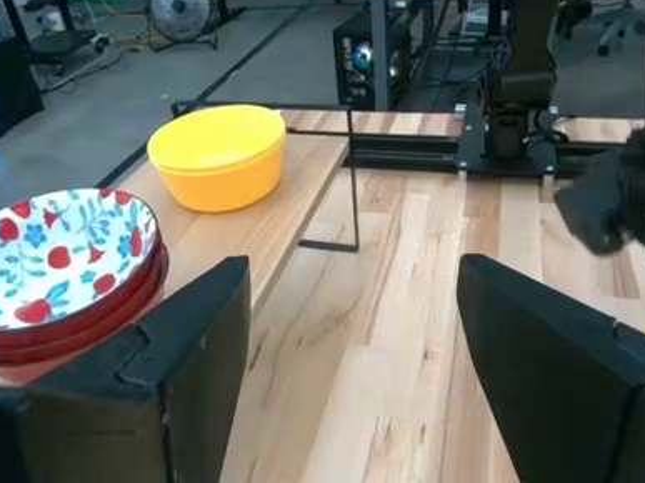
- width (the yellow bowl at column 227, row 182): 10.1 cm.
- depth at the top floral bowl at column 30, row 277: 33.5 cm.
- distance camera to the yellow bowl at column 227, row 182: 43.0 cm.
